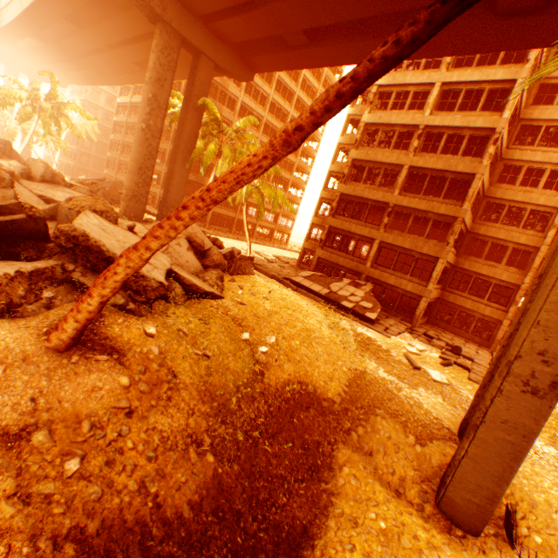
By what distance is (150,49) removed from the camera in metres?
25.9

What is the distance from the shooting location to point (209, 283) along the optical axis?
38.2 feet

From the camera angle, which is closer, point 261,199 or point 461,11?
point 461,11

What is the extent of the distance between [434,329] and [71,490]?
80.6 ft

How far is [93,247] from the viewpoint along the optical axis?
7.18 metres

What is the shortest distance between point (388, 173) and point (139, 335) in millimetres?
26200

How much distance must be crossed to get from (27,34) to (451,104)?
152 ft

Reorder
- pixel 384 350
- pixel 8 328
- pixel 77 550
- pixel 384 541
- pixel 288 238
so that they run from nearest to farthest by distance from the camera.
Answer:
1. pixel 77 550
2. pixel 8 328
3. pixel 384 541
4. pixel 384 350
5. pixel 288 238

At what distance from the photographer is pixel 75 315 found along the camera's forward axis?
5066mm

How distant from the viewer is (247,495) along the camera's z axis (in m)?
6.35

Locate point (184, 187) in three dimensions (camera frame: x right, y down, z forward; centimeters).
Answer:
(-786, -764, 2319)

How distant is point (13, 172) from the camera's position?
16875 millimetres

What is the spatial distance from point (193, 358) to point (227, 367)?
1.11 meters

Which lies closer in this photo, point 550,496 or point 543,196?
point 550,496

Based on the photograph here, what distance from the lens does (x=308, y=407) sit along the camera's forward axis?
9141mm

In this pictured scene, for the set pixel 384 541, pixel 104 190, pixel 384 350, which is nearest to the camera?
pixel 384 541

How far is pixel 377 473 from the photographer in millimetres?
8750

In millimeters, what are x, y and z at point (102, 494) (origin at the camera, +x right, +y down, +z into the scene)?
(-2739, 3348, 4328)

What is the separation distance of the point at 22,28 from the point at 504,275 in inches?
2140

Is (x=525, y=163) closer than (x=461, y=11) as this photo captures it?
No

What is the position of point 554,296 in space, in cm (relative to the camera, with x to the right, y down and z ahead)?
(666, 41, 673)

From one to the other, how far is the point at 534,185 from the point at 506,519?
1154 inches

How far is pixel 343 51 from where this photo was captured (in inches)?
693
